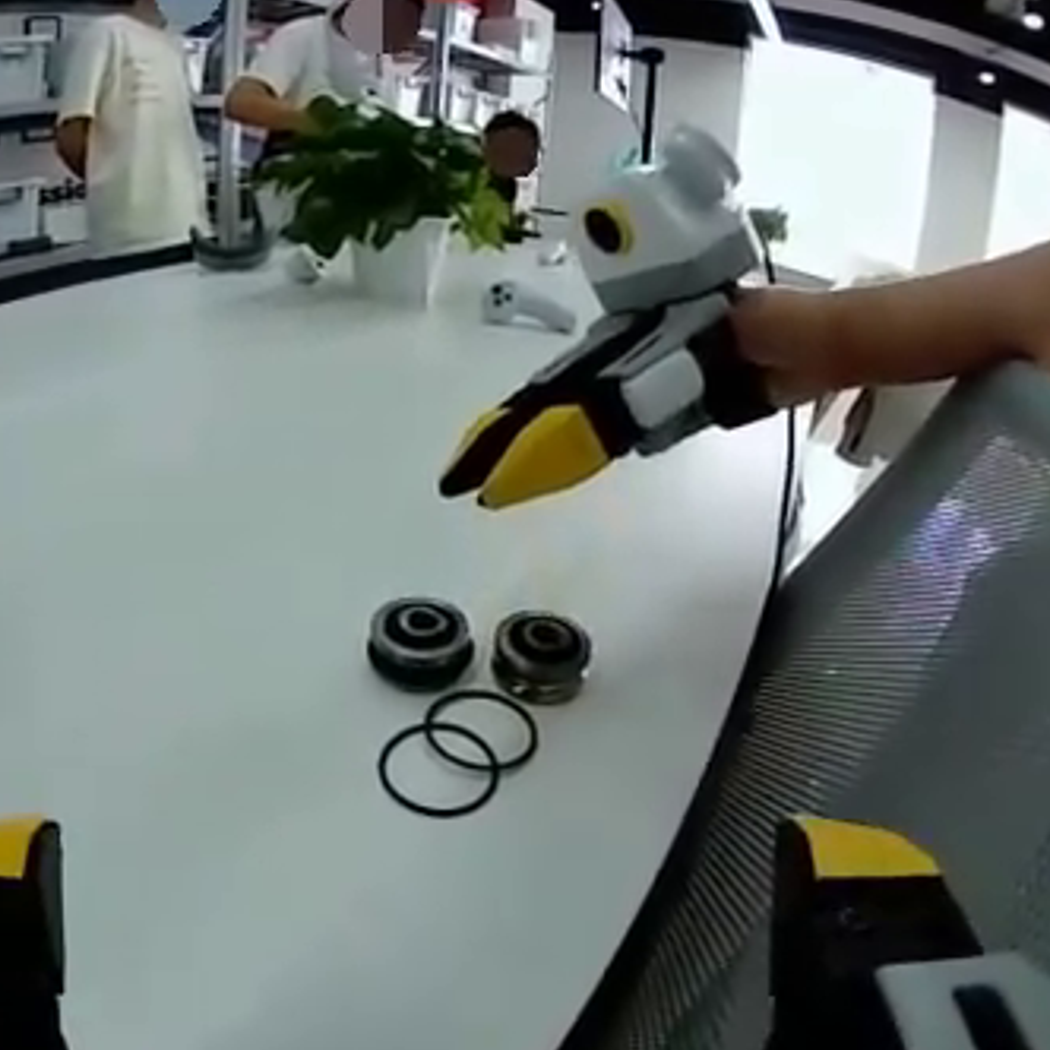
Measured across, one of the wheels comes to 42 mm.
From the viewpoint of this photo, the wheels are 269 mm away.
